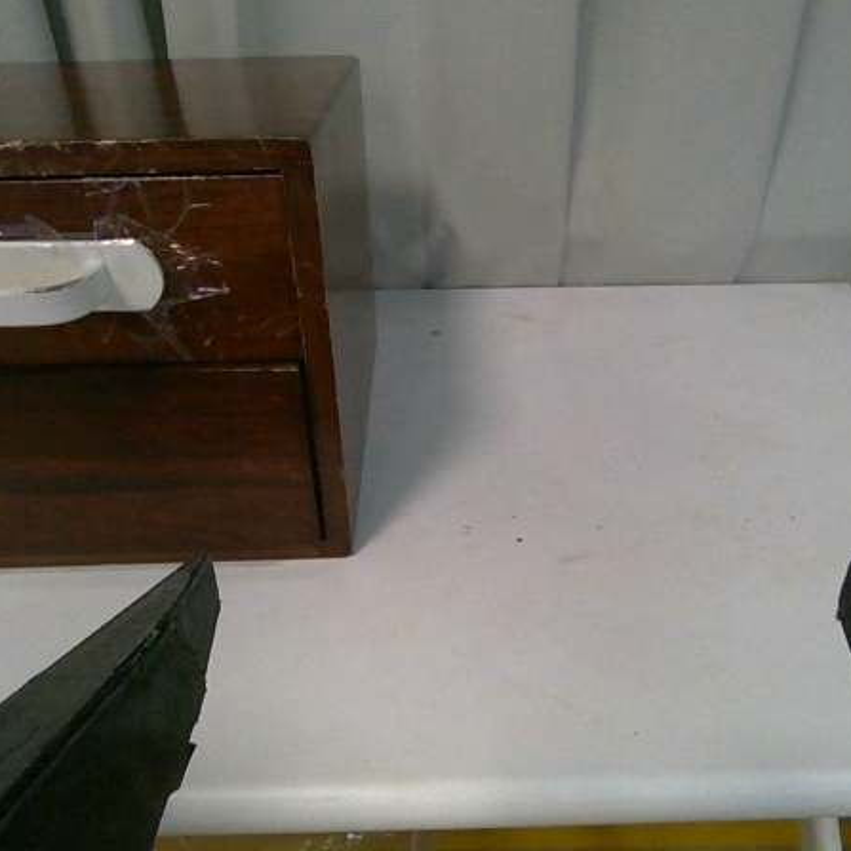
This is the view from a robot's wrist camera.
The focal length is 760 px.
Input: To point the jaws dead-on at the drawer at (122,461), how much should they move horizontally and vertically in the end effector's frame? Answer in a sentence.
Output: The sideways and vertical offset from the gripper's axis to the drawer at (122,461) is 162 millimeters left and 131 millimeters down.
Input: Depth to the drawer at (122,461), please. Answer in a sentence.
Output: Seen from the camera, the drawer at (122,461) lies at a depth of 353 millimeters.
